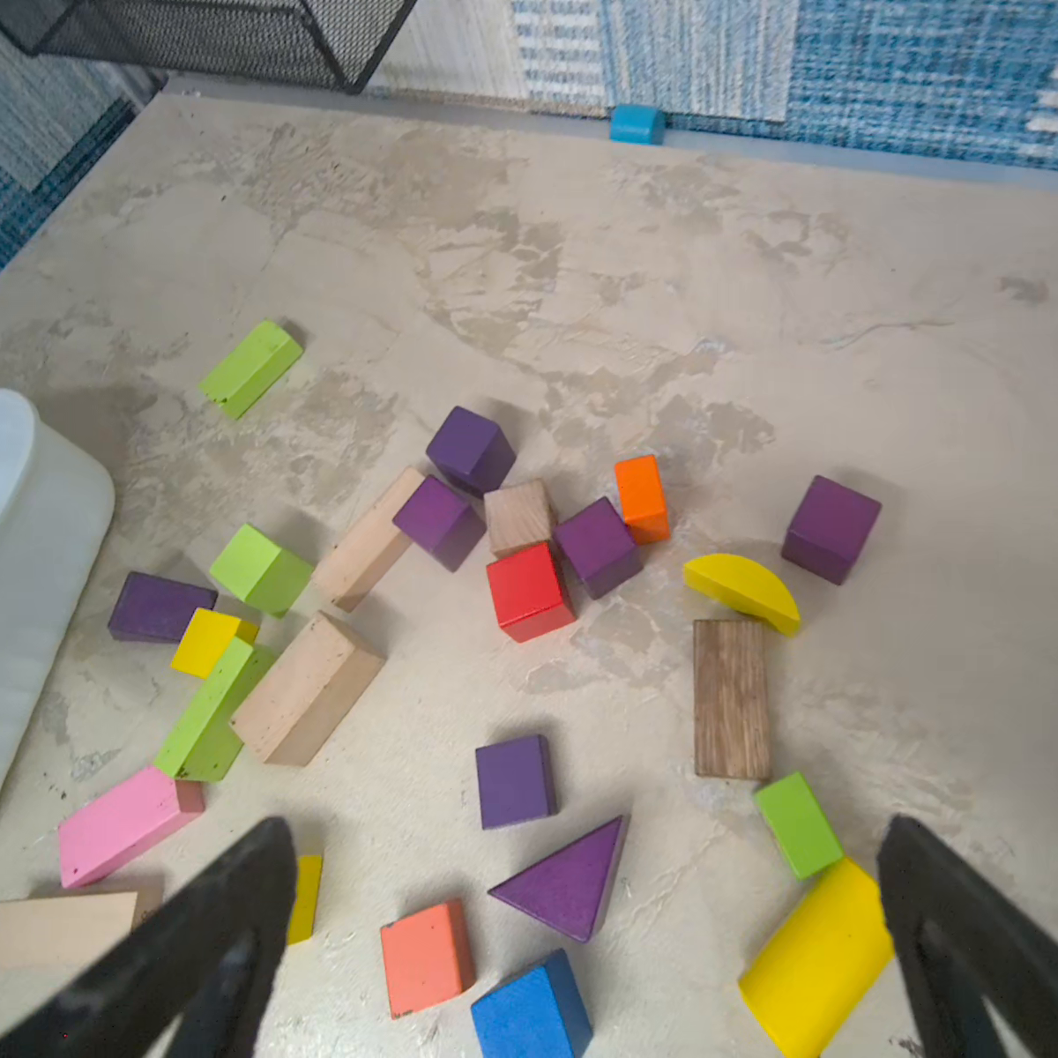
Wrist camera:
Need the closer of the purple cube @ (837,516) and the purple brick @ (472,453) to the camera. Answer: purple cube
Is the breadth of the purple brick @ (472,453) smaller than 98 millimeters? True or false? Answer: True.
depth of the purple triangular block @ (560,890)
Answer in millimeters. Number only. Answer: 220
